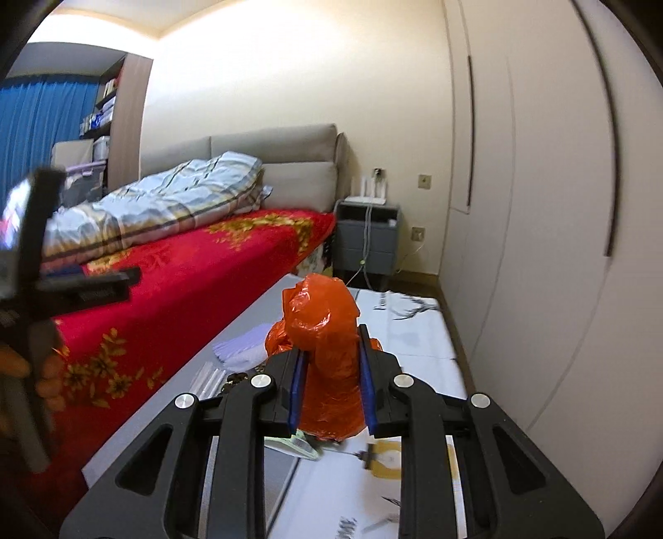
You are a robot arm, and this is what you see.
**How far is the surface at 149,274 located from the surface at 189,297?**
roughly 10.9 centimeters

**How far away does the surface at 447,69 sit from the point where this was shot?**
Roughly 116.1 centimeters from the viewpoint.

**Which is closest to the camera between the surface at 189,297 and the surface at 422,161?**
The surface at 189,297 is the nearer one.

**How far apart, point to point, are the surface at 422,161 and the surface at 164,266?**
About 149.6 centimeters.

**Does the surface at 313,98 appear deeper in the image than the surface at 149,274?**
yep

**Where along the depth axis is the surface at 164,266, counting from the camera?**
The surface at 164,266 sits about 46.5 centimeters away.

